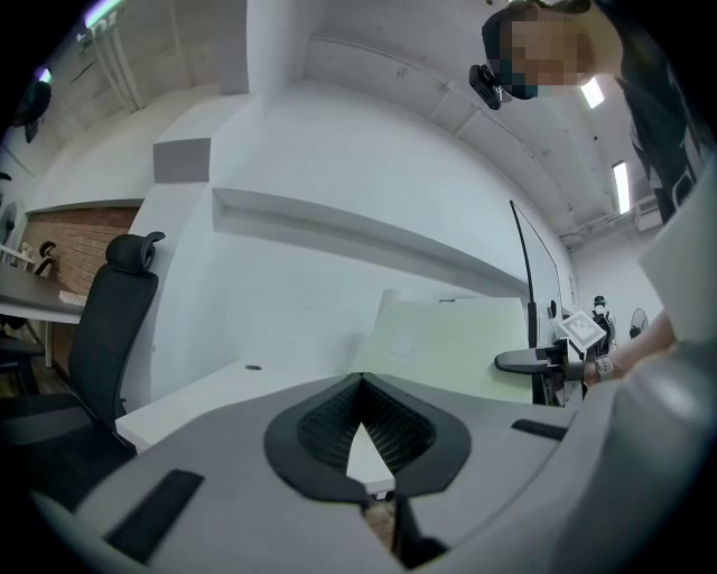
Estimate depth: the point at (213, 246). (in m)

Roughly 0.680 m.

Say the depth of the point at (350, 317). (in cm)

I'd say 81.5 cm.

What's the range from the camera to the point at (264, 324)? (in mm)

It's about 692 mm away.

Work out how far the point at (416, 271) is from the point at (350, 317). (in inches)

roughly 19.4 in

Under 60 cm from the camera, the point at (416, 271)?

No

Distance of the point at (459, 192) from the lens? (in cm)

It's 110.7 cm away.

